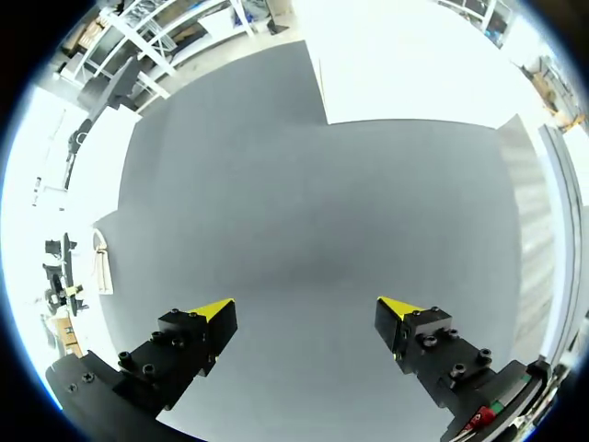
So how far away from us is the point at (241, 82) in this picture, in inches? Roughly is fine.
12 in
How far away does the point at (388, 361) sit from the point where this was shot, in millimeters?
218 mm
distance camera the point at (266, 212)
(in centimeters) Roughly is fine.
27 cm
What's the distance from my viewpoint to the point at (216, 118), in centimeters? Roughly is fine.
31 cm
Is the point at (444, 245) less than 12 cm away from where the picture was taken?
Nope
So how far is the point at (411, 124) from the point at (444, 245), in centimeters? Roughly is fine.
19 cm
